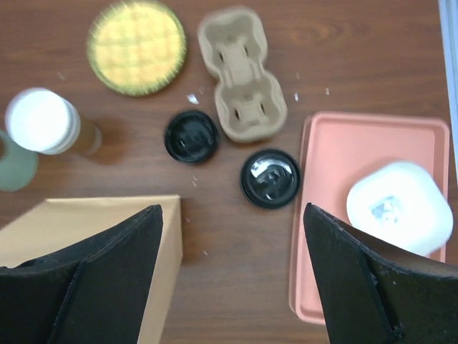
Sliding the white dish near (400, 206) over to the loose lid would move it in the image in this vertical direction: up.
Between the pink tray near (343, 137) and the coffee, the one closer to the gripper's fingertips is the coffee.
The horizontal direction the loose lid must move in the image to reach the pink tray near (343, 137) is right.
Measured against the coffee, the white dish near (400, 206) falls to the right in the image.
